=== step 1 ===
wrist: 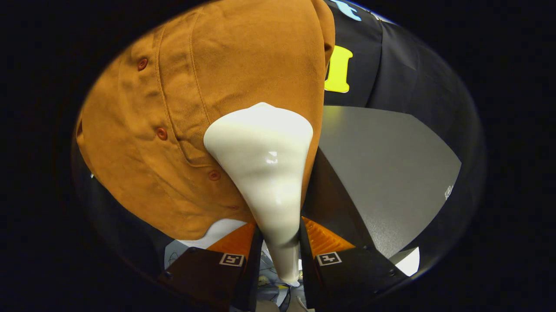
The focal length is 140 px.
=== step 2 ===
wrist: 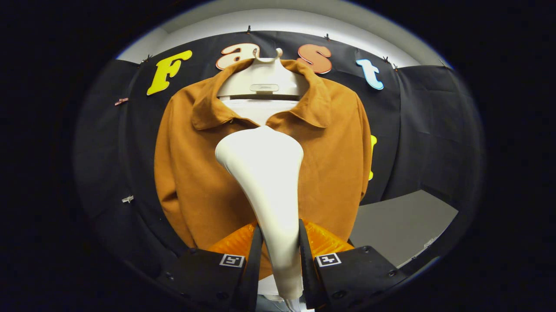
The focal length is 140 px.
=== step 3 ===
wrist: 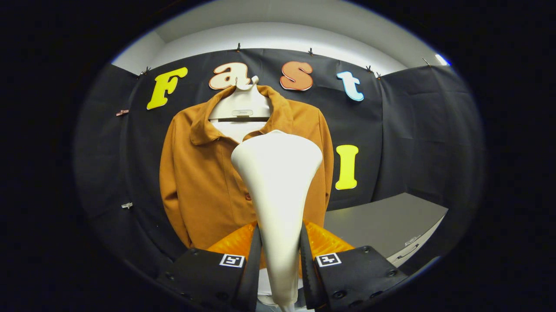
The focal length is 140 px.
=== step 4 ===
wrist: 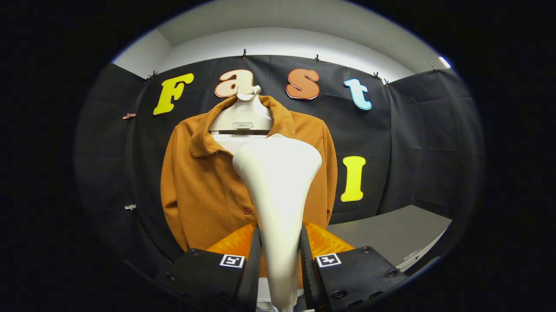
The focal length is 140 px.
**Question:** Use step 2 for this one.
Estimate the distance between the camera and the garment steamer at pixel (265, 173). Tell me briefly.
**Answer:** It's 11.9 centimeters away.

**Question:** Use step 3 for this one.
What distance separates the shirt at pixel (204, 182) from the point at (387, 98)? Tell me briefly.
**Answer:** My estimate is 134.2 centimeters.

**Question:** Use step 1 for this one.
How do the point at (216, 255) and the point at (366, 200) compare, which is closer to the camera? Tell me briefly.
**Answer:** Looks like the point at (216, 255).

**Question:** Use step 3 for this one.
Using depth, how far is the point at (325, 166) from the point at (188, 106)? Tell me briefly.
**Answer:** Roughly 75.0 centimeters in a straight line.

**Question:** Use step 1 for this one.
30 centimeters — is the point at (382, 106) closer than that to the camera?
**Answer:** nope

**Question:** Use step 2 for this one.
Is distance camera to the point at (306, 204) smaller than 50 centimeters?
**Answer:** yep

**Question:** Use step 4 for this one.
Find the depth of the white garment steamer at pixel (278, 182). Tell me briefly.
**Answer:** 11.8 centimeters from the camera.

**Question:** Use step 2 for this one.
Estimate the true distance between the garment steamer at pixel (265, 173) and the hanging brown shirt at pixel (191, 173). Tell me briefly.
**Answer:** Close to 15.8 centimeters.

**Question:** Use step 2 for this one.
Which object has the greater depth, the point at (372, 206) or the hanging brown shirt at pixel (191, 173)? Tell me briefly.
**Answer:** I'd go with the point at (372, 206).

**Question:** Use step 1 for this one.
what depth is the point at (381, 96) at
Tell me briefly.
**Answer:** The point at (381, 96) sits about 64.0 centimeters away.

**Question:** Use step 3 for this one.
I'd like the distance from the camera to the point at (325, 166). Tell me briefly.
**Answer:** Estimated at 32.3 centimeters.

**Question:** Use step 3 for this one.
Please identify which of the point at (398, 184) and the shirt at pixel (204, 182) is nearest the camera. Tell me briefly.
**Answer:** Going with the shirt at pixel (204, 182).

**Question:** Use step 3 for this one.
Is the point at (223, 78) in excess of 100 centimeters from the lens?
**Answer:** nope

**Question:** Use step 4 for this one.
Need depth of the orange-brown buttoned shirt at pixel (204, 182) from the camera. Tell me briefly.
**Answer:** It's about 27.0 centimeters away.

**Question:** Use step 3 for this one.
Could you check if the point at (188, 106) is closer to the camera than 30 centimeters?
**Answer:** nope

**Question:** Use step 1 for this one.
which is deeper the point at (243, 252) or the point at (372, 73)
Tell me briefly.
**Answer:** The point at (372, 73), it's more distant.

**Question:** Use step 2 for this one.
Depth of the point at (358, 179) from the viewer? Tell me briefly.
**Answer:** About 24.1 centimeters.

